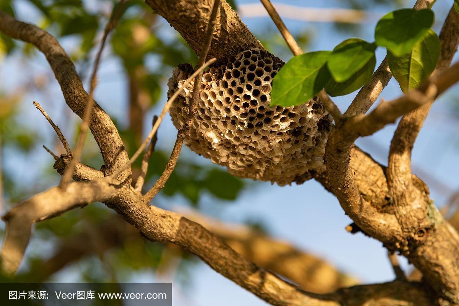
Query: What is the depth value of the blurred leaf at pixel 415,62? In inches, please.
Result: 15.1
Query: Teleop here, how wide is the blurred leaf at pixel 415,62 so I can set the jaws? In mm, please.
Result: 29
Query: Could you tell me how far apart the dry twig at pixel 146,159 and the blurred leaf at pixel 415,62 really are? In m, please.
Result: 0.202
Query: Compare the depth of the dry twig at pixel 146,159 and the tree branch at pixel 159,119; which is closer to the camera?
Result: tree branch
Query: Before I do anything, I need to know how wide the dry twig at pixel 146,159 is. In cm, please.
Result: 0.5
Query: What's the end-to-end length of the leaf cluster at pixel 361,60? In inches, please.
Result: 3.9
